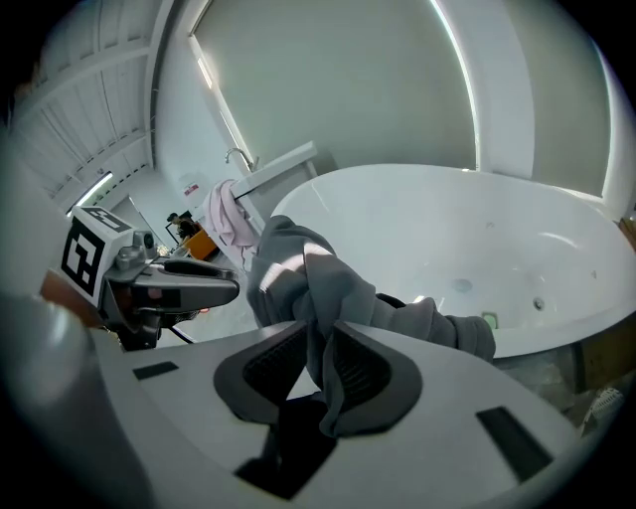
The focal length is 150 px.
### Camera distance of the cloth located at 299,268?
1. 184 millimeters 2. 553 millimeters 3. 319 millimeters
1

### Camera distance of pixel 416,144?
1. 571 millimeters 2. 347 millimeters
1

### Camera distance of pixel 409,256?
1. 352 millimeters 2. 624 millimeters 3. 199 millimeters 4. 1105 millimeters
2

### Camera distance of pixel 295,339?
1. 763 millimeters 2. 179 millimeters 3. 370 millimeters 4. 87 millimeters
4

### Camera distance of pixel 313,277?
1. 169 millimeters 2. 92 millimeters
1

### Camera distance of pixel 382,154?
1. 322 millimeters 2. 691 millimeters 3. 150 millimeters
2

